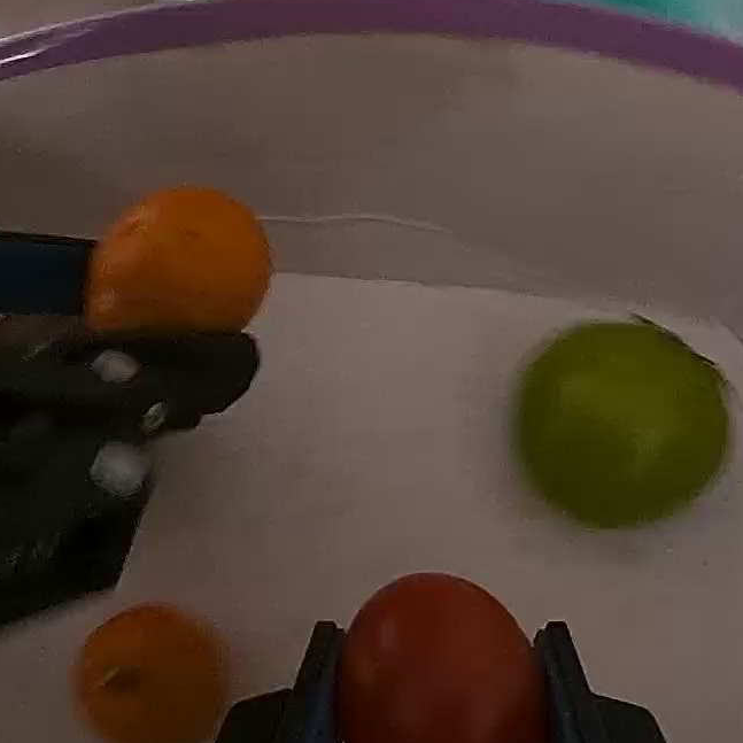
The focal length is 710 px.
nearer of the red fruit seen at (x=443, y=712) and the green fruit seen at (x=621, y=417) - The red fruit.
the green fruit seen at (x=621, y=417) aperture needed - 56 millimeters.
